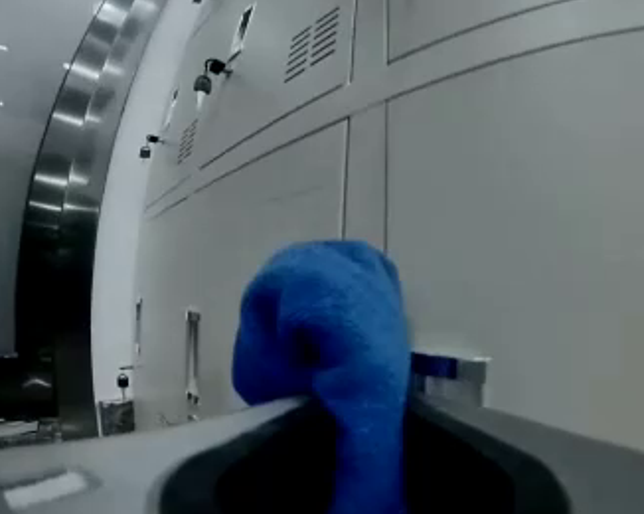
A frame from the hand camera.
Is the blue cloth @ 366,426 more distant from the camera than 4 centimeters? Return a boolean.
True
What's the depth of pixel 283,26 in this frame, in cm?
29.1 centimeters
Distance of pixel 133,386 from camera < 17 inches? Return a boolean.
False
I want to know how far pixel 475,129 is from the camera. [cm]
12.9 centimeters
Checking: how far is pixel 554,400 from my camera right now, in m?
0.092 meters
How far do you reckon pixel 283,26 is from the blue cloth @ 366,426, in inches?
14.9 inches
